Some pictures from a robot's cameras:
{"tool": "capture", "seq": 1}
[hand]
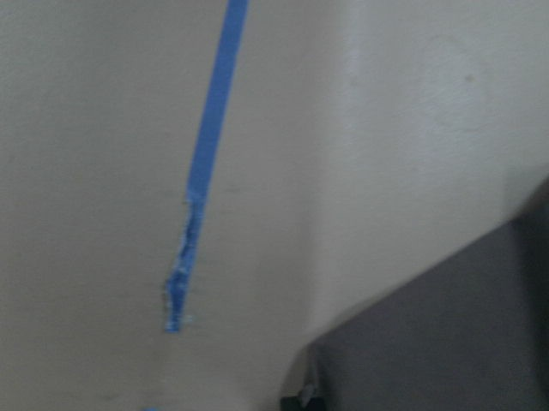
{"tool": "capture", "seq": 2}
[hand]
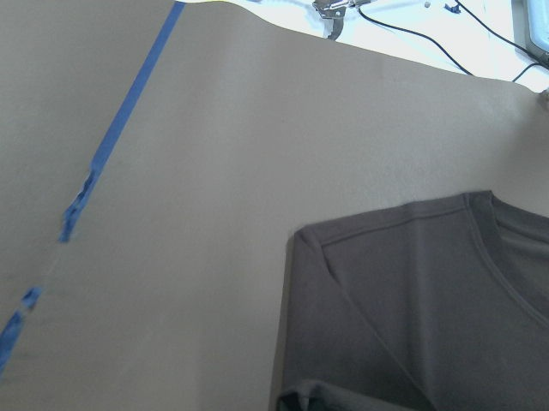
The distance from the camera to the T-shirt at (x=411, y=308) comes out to 27 centimeters.
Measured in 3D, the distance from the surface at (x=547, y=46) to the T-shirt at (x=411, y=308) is 54 centimeters.
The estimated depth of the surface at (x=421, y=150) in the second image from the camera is 34 centimeters.
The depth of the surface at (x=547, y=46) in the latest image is 58 centimeters.
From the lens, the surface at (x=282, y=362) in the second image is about 24 centimeters away.
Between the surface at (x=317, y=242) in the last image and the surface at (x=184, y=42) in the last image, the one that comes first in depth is the surface at (x=317, y=242) in the last image.
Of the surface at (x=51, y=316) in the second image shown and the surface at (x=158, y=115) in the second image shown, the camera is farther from the surface at (x=158, y=115) in the second image shown.
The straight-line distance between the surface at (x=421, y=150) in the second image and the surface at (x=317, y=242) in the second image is 13 centimeters.
